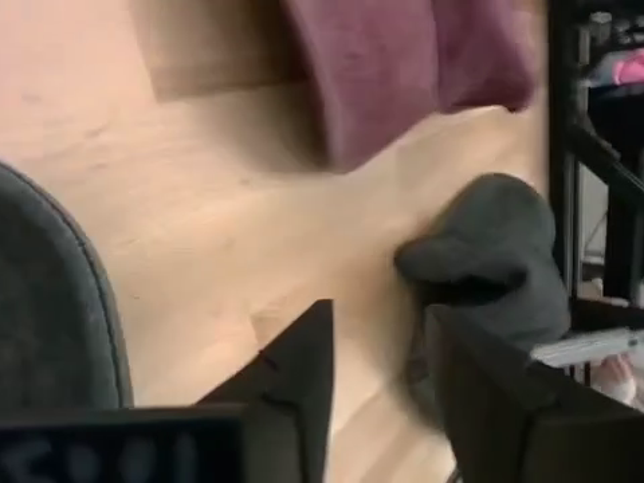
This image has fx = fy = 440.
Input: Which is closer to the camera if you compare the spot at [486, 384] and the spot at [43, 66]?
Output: The spot at [486, 384] is closest.
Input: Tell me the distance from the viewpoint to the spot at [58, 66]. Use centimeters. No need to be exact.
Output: Maybe 12 centimetres.
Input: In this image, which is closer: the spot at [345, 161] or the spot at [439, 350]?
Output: Should be the spot at [439, 350].
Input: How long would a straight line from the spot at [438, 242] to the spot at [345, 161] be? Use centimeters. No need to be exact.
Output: I'd say 8 centimetres.
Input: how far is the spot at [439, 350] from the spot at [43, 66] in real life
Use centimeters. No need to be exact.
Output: Estimated: 13 centimetres.
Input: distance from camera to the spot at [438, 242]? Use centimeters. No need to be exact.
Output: About 25 centimetres from the camera.
